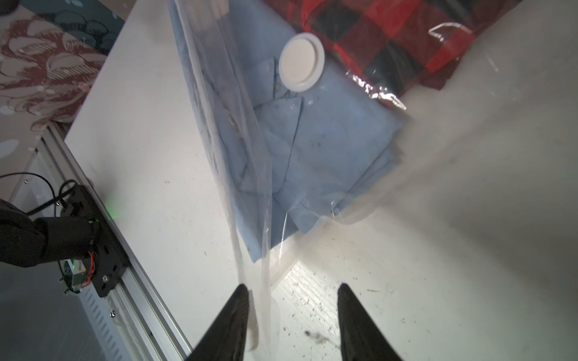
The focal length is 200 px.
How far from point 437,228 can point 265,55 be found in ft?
0.73

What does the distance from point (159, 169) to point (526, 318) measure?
424 millimetres

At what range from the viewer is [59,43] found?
411mm

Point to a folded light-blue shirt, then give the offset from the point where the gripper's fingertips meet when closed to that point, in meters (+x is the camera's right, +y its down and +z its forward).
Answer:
[328, 140], offset (0.036, -0.084, 0.092)

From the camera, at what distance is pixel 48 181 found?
425 mm

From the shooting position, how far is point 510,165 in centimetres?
16.4

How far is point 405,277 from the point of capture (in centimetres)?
18.0

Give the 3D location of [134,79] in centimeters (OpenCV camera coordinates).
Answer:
(-27.8, -16.7, 36.5)

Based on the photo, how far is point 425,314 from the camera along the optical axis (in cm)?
17.3

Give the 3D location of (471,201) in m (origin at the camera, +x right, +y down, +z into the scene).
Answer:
(0.154, 0.018, 0.170)

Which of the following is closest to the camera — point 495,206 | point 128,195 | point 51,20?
point 495,206

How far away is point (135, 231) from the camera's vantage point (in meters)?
0.32

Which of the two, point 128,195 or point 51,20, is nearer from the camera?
point 128,195

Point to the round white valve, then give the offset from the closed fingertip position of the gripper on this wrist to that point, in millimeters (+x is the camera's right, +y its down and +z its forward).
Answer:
(302, 63), offset (12, -148, 87)

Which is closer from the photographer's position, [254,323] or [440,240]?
[440,240]

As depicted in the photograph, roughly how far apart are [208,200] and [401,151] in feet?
0.76

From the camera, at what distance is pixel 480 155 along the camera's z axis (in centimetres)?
17.1

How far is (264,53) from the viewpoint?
0.21 metres

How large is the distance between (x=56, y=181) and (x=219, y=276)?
43.9 cm
